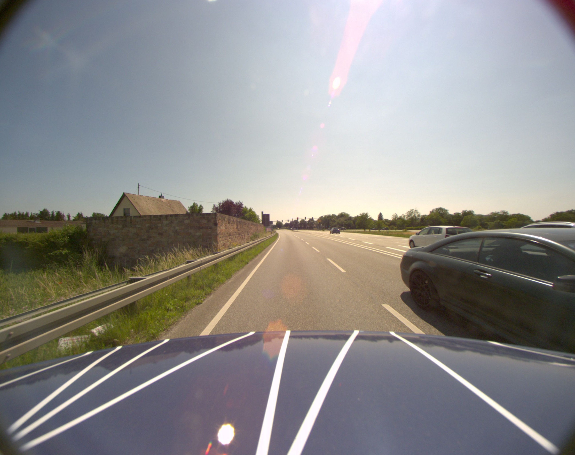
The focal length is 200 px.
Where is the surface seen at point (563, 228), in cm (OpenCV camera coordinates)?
(1170, -7, 860)

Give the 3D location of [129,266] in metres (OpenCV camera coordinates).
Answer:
(-8.83, 2.02, 11.24)

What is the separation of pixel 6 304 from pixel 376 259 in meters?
14.0

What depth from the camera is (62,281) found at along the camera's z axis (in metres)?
8.96

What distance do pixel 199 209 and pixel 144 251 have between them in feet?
105

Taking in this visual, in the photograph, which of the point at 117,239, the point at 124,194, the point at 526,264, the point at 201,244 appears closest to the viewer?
the point at 526,264

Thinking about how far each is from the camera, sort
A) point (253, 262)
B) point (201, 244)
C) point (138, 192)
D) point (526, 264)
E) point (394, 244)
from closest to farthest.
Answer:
point (526, 264), point (201, 244), point (253, 262), point (394, 244), point (138, 192)

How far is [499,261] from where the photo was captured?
3.18m

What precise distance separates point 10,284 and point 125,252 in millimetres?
3949

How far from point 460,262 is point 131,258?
13.9 metres

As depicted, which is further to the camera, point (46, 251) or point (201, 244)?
point (46, 251)

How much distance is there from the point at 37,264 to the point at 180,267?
12753mm

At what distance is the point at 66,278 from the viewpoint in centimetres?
869

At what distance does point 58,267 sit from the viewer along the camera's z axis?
10.6 meters

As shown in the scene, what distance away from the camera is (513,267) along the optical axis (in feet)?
10.8

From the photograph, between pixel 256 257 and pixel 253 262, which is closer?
pixel 253 262

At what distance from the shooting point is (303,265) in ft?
29.9

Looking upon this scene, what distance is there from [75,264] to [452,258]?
1521cm

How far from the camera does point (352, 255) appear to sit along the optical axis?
1142cm

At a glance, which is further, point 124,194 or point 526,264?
point 124,194

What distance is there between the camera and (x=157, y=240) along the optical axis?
1059 centimetres

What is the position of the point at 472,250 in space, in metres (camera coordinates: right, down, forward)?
(2.89, 0.33, 3.18)

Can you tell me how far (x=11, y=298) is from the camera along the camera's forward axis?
698 cm
